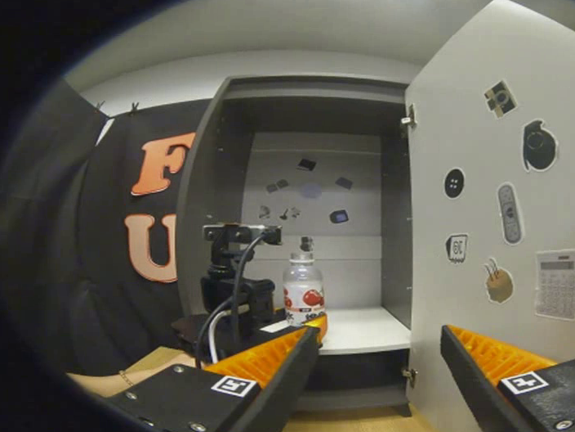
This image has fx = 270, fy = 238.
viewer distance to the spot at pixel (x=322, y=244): 71.3 centimeters.
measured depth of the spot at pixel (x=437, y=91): 28.7 centimeters.
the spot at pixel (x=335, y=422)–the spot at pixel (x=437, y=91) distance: 79.3 centimeters.
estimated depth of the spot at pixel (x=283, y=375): 9.2 centimeters.
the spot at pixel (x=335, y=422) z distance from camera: 43.1 centimeters.
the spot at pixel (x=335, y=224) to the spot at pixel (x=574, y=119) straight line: 65.3 centimeters.
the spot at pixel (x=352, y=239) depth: 70.5 centimeters.
